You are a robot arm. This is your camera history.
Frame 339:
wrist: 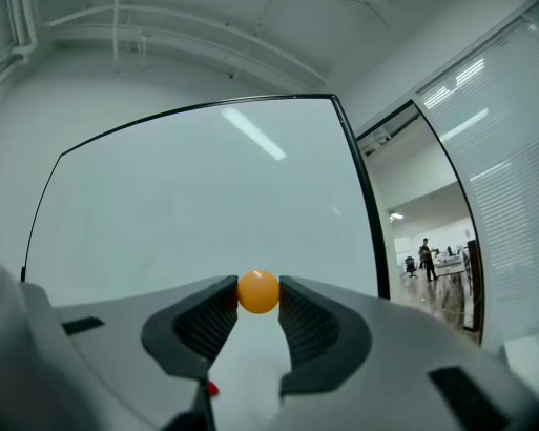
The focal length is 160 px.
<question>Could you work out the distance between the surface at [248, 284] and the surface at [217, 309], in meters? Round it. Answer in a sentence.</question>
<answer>A string stretched from the surface at [248, 284] to the surface at [217, 309] would measure 0.03 meters.</answer>
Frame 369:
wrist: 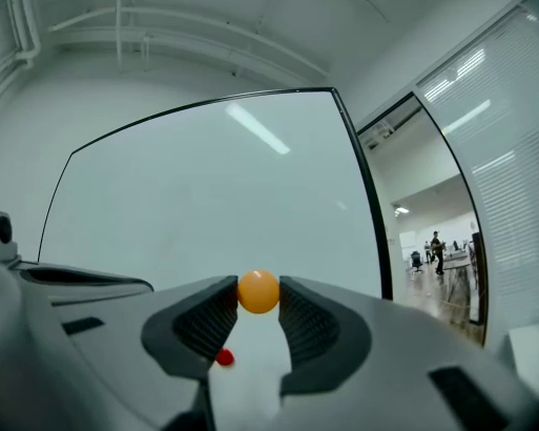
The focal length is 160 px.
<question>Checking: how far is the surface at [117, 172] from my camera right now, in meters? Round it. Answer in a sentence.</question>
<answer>The estimated depth of the surface at [117, 172] from the camera is 0.31 meters.</answer>
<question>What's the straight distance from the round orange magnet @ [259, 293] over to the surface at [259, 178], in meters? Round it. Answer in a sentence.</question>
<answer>Measured point to point, the round orange magnet @ [259, 293] and the surface at [259, 178] are 0.20 meters apart.</answer>
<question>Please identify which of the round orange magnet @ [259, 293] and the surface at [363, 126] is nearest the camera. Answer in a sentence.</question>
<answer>Of the round orange magnet @ [259, 293] and the surface at [363, 126], the camera is closer to the round orange magnet @ [259, 293].</answer>
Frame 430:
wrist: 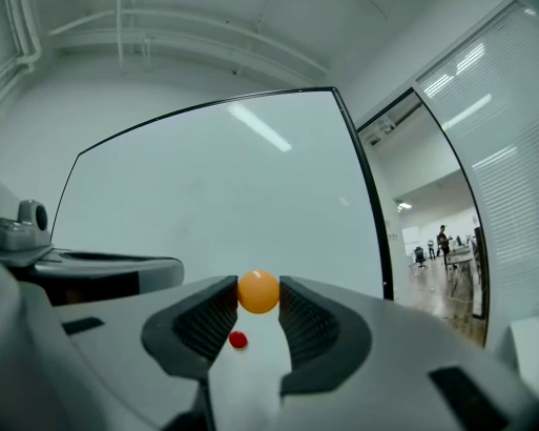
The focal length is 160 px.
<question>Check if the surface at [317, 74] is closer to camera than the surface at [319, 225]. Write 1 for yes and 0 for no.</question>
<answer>0</answer>
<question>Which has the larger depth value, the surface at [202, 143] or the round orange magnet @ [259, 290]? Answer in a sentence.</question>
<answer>Of the pair the surface at [202, 143] and the round orange magnet @ [259, 290], the one farther out is the surface at [202, 143].</answer>
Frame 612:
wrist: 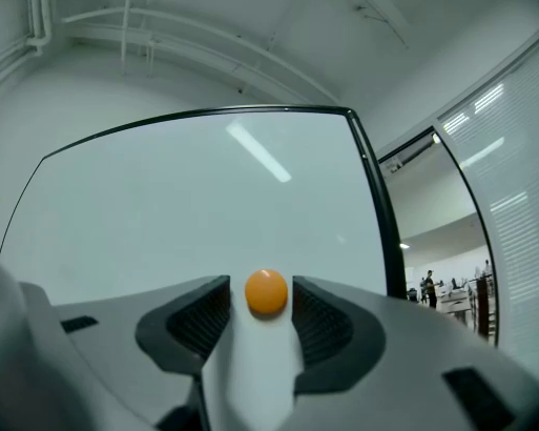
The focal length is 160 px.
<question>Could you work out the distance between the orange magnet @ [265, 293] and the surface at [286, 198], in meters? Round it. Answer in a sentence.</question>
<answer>In the real scene, the orange magnet @ [265, 293] and the surface at [286, 198] are separated by 0.08 meters, point to point.</answer>
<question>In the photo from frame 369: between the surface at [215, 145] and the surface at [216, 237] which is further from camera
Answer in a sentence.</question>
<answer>Comparing how far the surface at [215, 145] and the surface at [216, 237] are from the camera, the farther is the surface at [215, 145].</answer>
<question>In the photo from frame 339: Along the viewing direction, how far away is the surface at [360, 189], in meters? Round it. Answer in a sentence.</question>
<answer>The range from the camera to the surface at [360, 189] is 0.24 meters.</answer>
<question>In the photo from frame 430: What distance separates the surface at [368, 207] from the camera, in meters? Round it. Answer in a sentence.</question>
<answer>Relative to the camera, the surface at [368, 207] sits at a depth of 0.27 meters.</answer>
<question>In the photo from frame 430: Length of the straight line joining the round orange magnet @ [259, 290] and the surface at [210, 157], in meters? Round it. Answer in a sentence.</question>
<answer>Measured in 3D, the distance from the round orange magnet @ [259, 290] to the surface at [210, 157] is 0.30 meters.</answer>
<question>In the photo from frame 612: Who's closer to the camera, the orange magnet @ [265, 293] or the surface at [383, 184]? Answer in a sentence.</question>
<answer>From the camera's viewpoint, the closer of the orange magnet @ [265, 293] and the surface at [383, 184] is the orange magnet @ [265, 293].</answer>
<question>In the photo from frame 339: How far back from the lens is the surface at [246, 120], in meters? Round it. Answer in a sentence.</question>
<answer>The distance from the camera to the surface at [246, 120] is 0.29 meters.</answer>
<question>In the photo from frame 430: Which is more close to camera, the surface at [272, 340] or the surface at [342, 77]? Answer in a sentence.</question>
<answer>The nearer to the camera, of the surface at [272, 340] and the surface at [342, 77], is the surface at [272, 340].</answer>
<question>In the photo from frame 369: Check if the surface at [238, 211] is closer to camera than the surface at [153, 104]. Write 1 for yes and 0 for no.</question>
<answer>1</answer>
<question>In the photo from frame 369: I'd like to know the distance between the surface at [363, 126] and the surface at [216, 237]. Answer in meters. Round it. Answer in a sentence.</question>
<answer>As the crow flies, the surface at [363, 126] to the surface at [216, 237] is 1.61 meters.</answer>
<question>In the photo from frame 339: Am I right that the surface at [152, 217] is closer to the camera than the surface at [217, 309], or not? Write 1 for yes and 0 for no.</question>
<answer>0</answer>
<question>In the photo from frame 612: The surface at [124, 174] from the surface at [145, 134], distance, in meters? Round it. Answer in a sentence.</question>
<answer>The direct distance between the surface at [124, 174] and the surface at [145, 134] works out to 0.08 meters.</answer>
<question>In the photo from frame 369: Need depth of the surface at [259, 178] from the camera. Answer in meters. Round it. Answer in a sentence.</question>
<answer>From where the picture was taken, the surface at [259, 178] is about 0.28 meters away.</answer>
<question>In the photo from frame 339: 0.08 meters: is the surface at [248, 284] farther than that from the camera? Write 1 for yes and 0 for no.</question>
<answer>1</answer>
